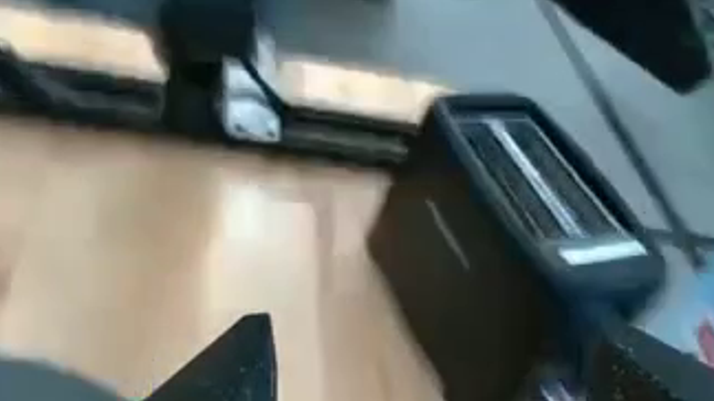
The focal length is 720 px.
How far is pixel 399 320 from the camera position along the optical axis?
60.2 centimetres

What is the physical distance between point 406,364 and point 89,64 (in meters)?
0.434

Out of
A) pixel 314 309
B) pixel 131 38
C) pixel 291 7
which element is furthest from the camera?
pixel 291 7

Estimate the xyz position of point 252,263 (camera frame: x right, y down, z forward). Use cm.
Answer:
(-8.9, 5.4, 60.5)

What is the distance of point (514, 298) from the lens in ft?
1.575

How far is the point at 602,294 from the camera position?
45.8 centimetres

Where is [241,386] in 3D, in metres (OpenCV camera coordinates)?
(-0.013, 0.022, 0.082)

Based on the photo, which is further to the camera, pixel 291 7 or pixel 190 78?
pixel 291 7

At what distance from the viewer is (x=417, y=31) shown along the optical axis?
2762 mm

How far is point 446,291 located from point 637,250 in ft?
0.467

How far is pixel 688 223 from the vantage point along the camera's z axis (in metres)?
2.304

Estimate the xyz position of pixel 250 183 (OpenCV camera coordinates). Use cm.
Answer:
(-10.1, -1.5, 68.0)

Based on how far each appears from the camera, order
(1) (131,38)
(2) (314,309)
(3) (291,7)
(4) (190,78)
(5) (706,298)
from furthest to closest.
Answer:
(3) (291,7) > (1) (131,38) > (4) (190,78) > (2) (314,309) > (5) (706,298)

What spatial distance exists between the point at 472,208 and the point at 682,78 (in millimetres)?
297

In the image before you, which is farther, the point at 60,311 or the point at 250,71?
the point at 250,71

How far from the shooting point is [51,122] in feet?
2.190

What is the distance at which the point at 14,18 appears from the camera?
754 millimetres

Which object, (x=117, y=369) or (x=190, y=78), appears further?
(x=190, y=78)

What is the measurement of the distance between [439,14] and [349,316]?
2503 mm

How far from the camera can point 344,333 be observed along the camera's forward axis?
57.6 cm

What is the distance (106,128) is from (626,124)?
7.808 ft

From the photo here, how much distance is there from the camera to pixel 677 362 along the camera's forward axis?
83 mm

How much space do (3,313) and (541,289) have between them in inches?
14.79
